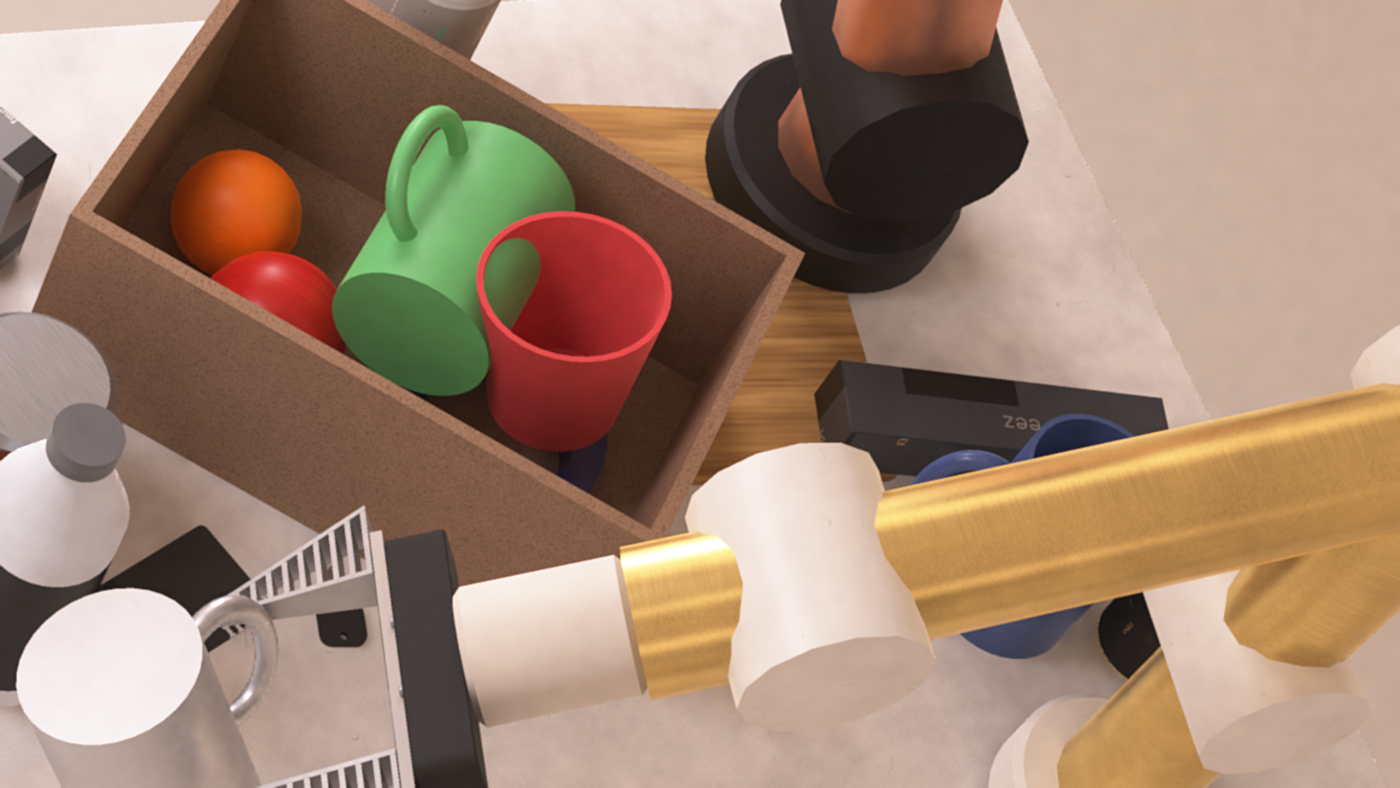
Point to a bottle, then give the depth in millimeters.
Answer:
[57, 526], 1416 millimeters

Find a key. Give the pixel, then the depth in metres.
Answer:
(342, 626), 1.607 metres

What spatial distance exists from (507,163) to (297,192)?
11.4 centimetres

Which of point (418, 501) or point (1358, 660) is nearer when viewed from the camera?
point (418, 501)

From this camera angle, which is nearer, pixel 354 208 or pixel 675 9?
pixel 354 208

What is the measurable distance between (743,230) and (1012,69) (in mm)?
360

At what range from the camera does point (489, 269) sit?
5.233 feet

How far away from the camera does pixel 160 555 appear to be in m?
1.594

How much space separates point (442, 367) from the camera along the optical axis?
1613 millimetres

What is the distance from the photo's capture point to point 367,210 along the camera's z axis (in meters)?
1.743

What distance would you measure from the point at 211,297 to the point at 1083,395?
0.502m

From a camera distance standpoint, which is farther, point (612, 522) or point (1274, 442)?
point (612, 522)

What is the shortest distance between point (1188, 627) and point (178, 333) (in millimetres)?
473

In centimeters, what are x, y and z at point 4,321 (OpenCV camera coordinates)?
(-30.1, -3.1, 149.9)

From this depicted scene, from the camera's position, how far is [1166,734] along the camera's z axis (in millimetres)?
1594

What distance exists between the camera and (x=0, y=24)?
2709 mm

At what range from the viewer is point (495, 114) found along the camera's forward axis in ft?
5.493

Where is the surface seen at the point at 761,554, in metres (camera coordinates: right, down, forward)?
(0.024, 0.062, 1.342)

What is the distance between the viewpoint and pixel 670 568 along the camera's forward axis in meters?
1.349
